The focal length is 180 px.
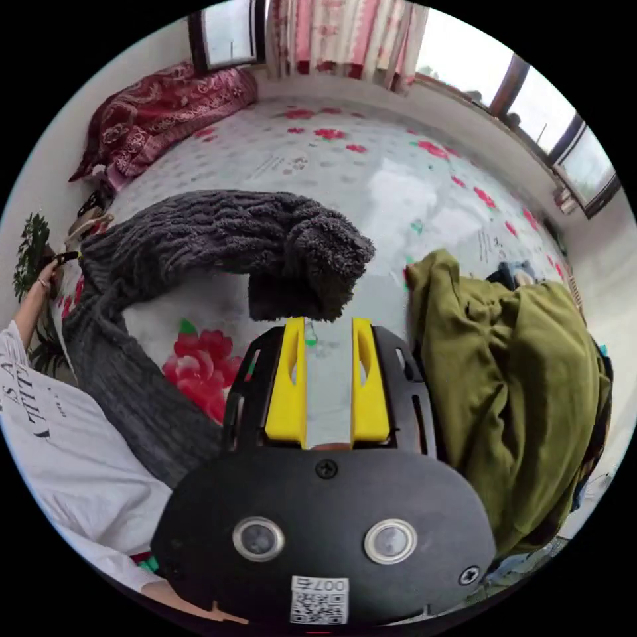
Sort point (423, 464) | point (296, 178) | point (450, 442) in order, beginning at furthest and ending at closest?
1. point (296, 178)
2. point (450, 442)
3. point (423, 464)

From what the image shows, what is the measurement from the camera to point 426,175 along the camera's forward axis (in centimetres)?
55.1

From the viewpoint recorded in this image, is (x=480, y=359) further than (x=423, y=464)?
Yes

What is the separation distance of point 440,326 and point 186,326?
0.530 meters

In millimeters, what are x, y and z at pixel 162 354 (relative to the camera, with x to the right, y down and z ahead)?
(-367, 71, 340)

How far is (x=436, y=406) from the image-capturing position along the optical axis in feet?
0.923

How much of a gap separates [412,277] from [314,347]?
28.0 cm

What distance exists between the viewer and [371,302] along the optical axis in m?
0.391

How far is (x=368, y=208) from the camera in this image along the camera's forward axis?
1.529ft

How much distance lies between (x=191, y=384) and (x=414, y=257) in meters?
0.610

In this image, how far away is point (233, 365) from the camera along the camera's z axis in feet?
1.133

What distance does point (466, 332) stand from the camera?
285 mm

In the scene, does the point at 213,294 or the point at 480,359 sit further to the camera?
the point at 213,294

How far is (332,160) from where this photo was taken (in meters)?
0.532

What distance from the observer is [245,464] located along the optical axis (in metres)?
0.044

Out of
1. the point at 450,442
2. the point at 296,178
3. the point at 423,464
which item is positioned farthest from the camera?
the point at 296,178

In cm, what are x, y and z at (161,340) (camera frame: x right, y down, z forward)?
(-37.7, 3.7, 34.8)

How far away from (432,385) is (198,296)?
0.526 meters

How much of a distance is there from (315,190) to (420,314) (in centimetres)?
46.1

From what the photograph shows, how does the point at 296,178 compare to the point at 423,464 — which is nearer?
the point at 423,464

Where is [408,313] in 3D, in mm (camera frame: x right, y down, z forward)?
(200, -24, 390)

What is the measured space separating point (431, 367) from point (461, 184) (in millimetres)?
912

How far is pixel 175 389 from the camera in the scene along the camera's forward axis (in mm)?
314
